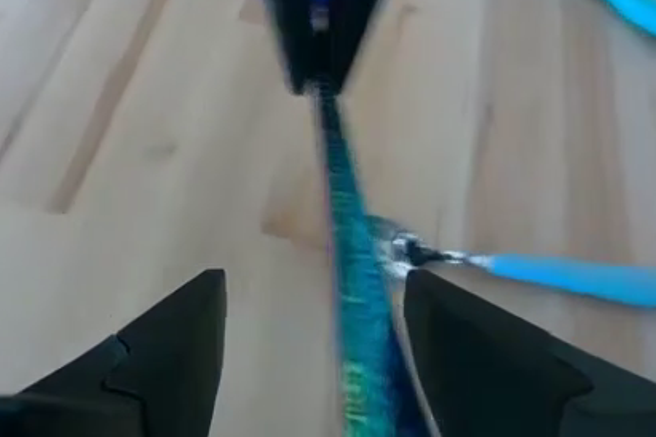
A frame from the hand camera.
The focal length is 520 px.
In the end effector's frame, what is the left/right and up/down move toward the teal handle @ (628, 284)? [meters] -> right by 0.14 m, down by 0.05 m
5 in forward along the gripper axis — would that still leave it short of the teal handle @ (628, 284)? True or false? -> false
